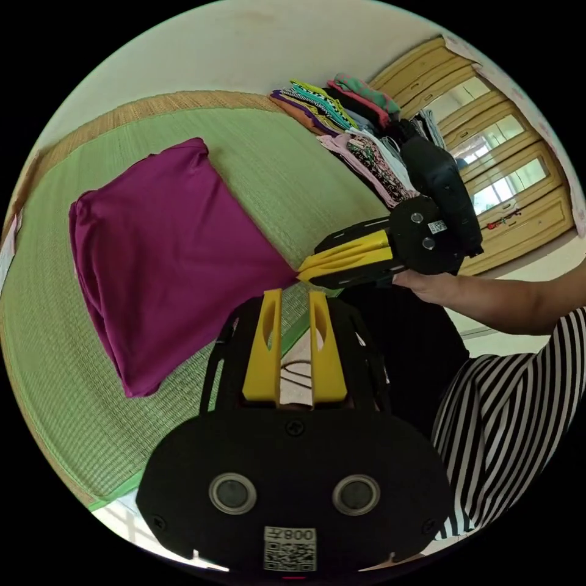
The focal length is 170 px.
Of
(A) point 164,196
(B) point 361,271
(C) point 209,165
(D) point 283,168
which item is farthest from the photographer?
(D) point 283,168

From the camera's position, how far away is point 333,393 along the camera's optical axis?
0.206 feet

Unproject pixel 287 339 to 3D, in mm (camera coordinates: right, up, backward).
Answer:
(-11, -51, -210)

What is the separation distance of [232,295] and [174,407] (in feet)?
0.47

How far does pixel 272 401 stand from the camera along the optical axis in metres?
0.06

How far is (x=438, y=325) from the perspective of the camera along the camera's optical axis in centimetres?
27.3

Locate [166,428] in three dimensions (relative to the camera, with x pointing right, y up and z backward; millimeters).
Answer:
(-135, -135, -116)

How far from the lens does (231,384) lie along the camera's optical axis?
2.54 inches

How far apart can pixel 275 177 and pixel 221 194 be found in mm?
132

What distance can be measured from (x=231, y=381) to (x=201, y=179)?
296 mm

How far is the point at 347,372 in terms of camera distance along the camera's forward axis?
70 millimetres

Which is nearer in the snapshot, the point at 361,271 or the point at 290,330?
the point at 361,271

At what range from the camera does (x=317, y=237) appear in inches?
11.54

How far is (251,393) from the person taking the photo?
0.06 metres

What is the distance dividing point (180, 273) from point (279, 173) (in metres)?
0.29

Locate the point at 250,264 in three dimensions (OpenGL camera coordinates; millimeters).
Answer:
(-59, 45, -216)

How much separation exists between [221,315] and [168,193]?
201 millimetres

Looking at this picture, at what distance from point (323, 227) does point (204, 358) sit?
0.29 m

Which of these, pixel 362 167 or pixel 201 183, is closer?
pixel 201 183

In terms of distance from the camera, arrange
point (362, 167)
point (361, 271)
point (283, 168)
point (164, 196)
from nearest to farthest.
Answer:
point (361, 271) < point (164, 196) < point (283, 168) < point (362, 167)

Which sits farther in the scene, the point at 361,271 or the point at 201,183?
the point at 201,183

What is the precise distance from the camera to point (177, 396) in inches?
5.35

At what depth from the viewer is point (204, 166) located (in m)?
0.22
